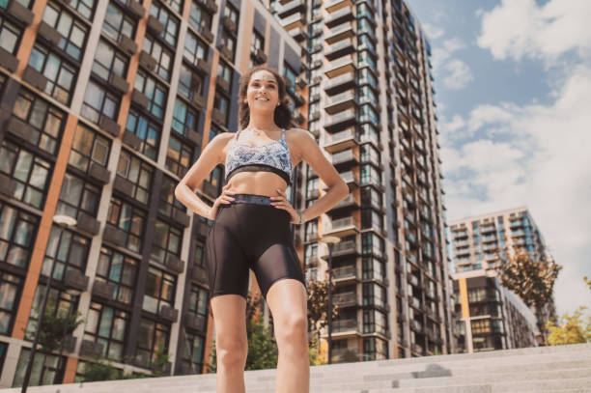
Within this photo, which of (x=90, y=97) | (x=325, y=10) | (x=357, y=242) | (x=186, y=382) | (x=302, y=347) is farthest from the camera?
(x=325, y=10)

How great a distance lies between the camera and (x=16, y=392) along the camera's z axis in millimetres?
12742

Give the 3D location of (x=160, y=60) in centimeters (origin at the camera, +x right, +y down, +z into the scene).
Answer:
(-856, -865, 3231)

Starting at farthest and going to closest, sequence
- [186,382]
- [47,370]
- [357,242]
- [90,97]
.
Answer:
[357,242], [90,97], [47,370], [186,382]

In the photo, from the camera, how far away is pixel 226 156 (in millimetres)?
3262

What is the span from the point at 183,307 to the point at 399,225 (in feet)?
108

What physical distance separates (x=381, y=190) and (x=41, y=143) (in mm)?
37280

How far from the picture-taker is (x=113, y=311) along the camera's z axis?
25.2 metres

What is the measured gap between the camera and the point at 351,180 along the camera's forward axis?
176ft

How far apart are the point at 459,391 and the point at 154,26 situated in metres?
30.1

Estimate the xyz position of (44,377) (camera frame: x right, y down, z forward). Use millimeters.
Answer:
(-10706, 7715, 21719)

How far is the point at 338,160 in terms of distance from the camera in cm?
5481

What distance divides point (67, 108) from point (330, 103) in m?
36.7

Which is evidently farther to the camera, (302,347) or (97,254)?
(97,254)

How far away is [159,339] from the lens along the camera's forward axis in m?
27.3

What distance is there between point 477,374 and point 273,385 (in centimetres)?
350

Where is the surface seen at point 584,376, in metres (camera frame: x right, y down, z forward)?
(3.78, 2.35, 6.65)

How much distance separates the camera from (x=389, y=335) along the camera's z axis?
4806cm

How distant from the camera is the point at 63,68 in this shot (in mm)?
25656

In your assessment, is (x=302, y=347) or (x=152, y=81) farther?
(x=152, y=81)

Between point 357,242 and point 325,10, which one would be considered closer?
point 357,242

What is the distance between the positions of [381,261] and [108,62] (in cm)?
3285

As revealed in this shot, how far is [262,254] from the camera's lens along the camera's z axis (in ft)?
8.92
